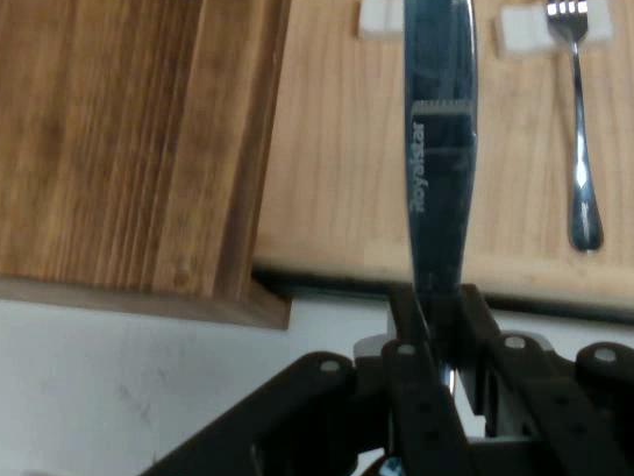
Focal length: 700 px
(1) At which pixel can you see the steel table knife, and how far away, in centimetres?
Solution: (437, 153), 17 centimeters
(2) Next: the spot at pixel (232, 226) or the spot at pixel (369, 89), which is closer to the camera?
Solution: The spot at pixel (232, 226)
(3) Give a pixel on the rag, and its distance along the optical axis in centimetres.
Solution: Not found
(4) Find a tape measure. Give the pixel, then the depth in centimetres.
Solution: Not in this picture
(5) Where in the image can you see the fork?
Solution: (578, 106)
